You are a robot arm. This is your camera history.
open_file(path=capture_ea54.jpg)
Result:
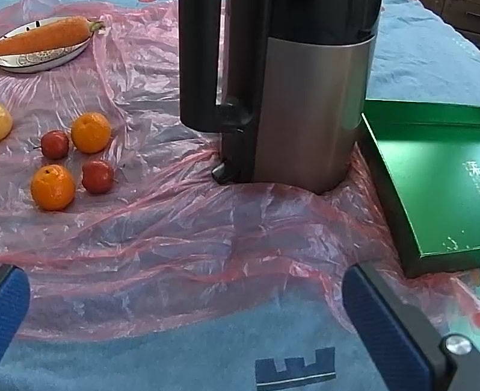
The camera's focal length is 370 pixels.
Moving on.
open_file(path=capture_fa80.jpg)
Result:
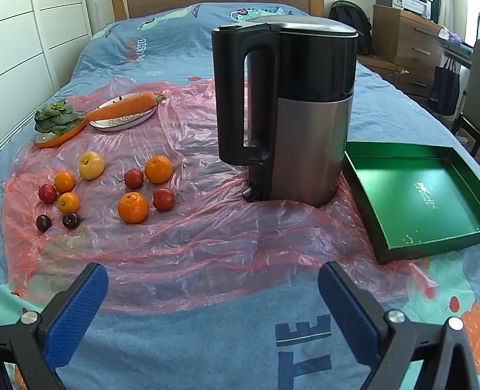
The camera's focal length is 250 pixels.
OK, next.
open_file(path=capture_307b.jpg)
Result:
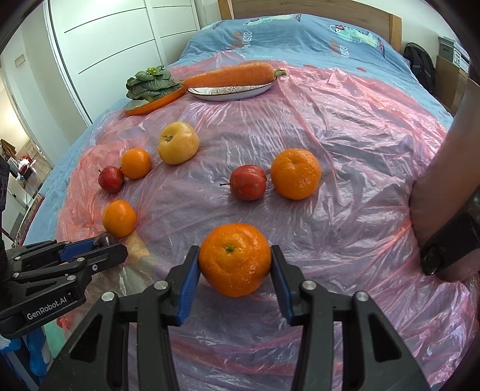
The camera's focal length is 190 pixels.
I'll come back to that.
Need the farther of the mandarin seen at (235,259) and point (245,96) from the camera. point (245,96)
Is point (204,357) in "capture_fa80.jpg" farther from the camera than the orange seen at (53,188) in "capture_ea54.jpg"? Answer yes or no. No.
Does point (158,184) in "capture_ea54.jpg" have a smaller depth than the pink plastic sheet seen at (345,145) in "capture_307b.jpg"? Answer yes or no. No.
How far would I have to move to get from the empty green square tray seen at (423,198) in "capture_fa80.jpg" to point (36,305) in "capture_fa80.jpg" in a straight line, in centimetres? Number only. 59.4
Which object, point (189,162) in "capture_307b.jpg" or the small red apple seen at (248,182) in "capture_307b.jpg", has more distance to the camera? point (189,162) in "capture_307b.jpg"
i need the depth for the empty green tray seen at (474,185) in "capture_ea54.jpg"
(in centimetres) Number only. 37.0
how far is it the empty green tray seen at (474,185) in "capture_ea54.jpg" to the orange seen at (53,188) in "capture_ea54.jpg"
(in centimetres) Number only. 45.2
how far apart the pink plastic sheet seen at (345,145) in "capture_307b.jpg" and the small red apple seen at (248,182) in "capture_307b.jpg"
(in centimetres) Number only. 12.2
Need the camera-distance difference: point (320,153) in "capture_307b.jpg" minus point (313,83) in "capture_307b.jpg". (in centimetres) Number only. -13.0
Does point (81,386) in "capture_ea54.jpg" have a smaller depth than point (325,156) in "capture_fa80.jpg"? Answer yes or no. Yes.
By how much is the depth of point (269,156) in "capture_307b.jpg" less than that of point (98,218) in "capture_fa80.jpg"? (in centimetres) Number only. 14.5
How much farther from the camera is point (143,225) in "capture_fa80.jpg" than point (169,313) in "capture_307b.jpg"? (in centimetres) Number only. 25.7
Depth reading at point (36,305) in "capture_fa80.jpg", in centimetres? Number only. 21.7
